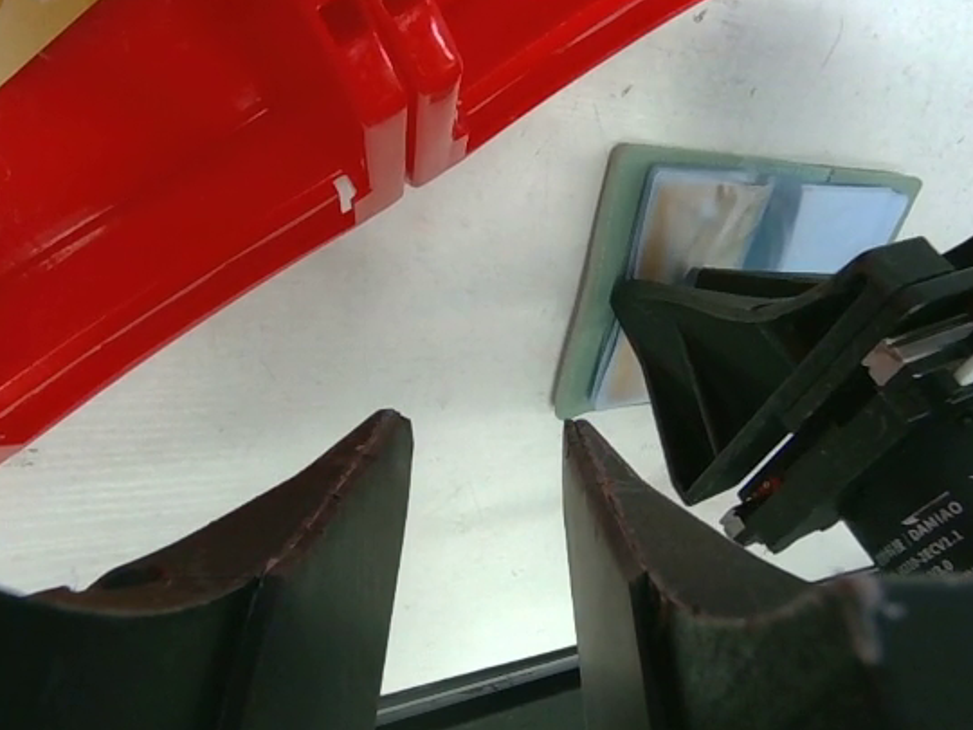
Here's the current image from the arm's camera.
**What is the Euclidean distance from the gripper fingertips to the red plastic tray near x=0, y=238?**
12.4 cm

